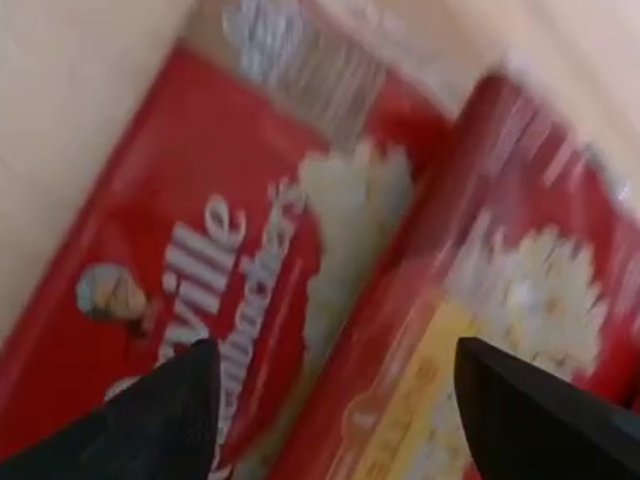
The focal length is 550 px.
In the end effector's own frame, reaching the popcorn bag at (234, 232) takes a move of two centimetres to the left, two centimetres up and two centimetres forward.
